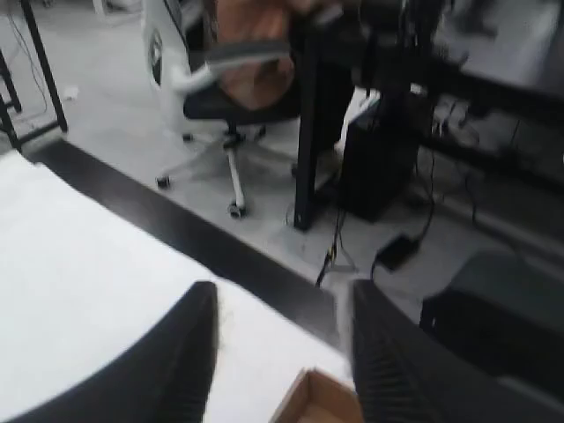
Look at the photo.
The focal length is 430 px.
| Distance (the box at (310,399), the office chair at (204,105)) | 47.5 inches. |
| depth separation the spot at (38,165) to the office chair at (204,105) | 31.9 inches. |
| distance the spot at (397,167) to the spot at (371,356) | 67.9 inches. |
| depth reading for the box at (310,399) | 16.1 inches. |
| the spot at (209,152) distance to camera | 77.9 inches. |
